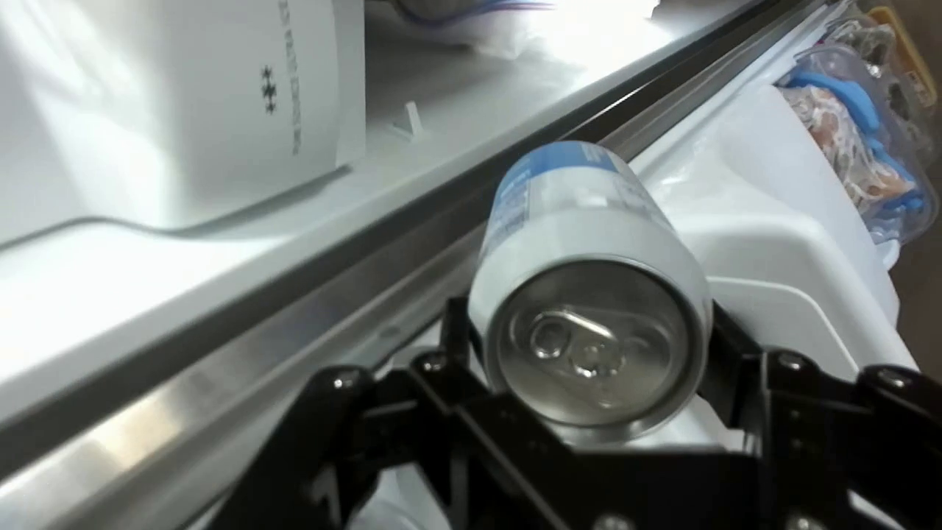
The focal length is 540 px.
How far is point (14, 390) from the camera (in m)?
0.20
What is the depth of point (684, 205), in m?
0.34
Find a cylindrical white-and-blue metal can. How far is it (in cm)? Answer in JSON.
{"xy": [585, 244], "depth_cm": 13.8}
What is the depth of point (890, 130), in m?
0.86
